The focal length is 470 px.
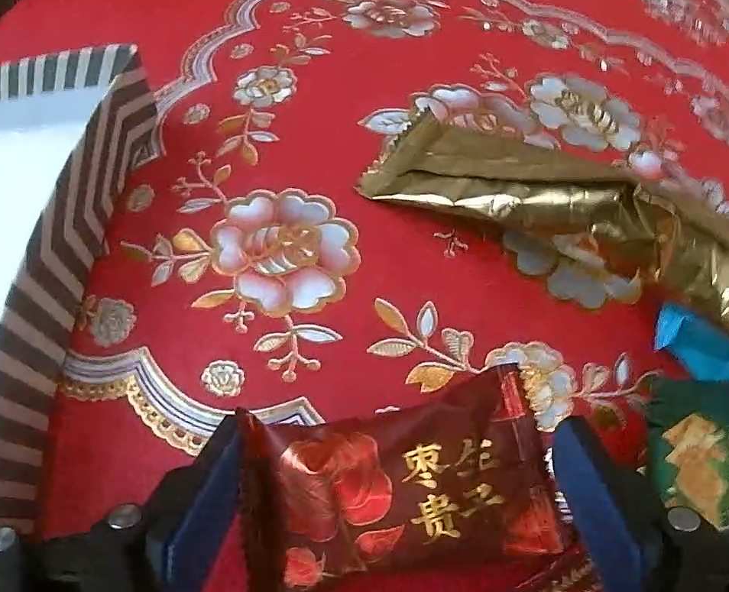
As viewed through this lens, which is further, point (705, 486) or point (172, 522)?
point (705, 486)

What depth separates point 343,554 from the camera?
3.77 inches

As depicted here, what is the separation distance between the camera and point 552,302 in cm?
14.5

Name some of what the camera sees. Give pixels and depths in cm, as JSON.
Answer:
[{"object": "striped box", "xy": [49, 270], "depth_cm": 11.4}, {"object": "green cracker packet", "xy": [698, 462], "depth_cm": 10.0}, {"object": "gold foil bag", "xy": [621, 233], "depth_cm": 11.8}, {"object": "red tablecloth", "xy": [332, 27], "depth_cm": 20.2}, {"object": "dark red candy packet", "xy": [408, 497], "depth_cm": 10.0}]

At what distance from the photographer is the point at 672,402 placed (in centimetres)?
10.6

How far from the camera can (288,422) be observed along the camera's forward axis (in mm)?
125

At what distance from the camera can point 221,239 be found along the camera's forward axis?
0.486 feet

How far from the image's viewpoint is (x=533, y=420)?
11.6cm

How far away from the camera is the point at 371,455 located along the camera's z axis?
10.4 centimetres

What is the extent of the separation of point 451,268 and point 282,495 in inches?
3.37

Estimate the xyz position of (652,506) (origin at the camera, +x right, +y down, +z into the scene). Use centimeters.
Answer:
(5.2, 3.9, 6.8)

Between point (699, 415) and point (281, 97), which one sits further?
point (281, 97)

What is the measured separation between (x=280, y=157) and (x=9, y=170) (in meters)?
0.124

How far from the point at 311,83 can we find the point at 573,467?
0.559 ft

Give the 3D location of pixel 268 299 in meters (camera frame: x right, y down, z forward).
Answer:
(-0.029, 0.001, 0.140)

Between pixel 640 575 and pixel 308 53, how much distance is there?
21.7 cm

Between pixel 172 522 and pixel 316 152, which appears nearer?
pixel 172 522

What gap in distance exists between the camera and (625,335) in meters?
0.141
